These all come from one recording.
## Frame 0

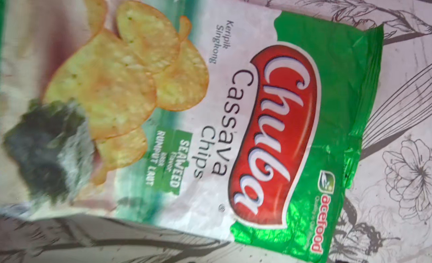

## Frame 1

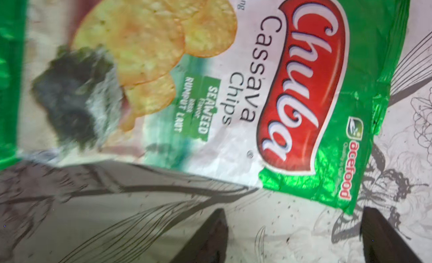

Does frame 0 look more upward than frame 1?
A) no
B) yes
B
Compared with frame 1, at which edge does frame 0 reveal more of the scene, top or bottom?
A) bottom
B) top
B
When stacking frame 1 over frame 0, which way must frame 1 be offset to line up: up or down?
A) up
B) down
B
